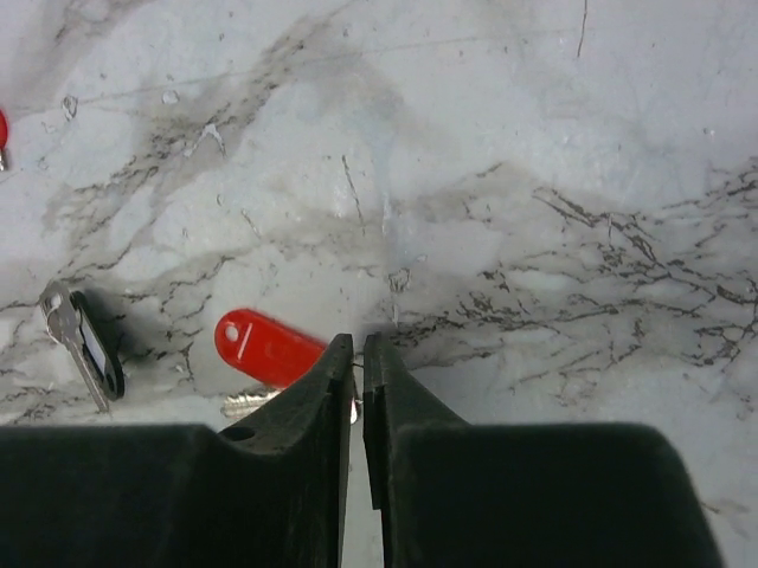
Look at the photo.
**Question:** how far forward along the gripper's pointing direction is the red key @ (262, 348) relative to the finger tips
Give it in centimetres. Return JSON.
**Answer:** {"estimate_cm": 0.8}

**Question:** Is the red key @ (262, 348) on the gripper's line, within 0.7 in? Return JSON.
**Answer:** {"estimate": false}

